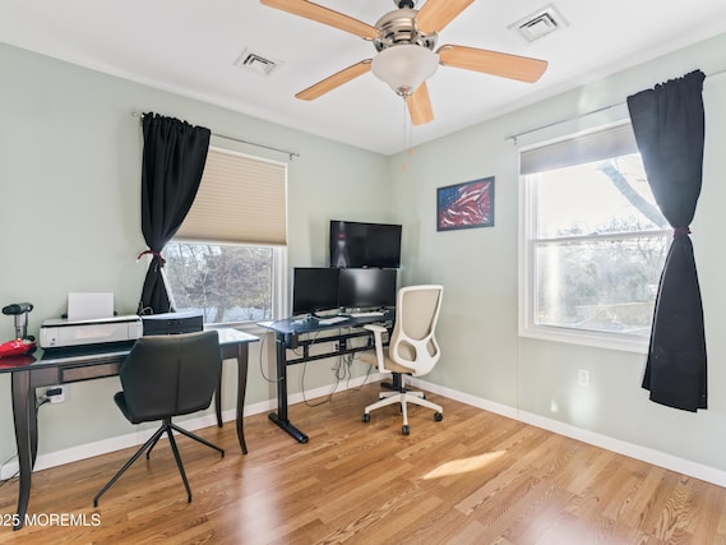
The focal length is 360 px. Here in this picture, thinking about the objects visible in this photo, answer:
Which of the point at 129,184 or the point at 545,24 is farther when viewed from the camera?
the point at 129,184

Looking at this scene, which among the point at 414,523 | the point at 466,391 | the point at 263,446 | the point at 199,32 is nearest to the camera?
the point at 414,523

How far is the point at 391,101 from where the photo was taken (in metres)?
2.89

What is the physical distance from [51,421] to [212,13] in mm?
2615

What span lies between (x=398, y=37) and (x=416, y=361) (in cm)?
221

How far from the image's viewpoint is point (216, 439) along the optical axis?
2711mm

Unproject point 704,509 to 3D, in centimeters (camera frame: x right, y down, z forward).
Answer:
(178, 123, 178)

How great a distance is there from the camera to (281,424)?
9.47 feet

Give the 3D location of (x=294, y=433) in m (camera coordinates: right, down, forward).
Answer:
(-0.51, 1.20, 2.72)

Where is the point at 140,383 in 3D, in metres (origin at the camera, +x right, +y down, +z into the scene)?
(-1.17, 0.59, 1.97)

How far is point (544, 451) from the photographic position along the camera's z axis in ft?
7.94

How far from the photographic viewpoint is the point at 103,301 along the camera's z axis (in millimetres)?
2408

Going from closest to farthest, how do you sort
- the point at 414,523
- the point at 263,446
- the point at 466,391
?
the point at 414,523 → the point at 263,446 → the point at 466,391

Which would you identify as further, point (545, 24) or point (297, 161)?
point (297, 161)

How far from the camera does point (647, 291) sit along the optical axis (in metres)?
2.26

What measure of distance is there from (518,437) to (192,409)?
2249 millimetres

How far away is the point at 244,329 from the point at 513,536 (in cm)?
241

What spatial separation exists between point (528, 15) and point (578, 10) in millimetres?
248

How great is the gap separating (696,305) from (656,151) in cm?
95

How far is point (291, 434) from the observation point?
8.97 feet

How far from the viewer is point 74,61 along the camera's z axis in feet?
7.96

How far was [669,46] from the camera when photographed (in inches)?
82.6

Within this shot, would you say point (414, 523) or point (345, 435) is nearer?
point (414, 523)
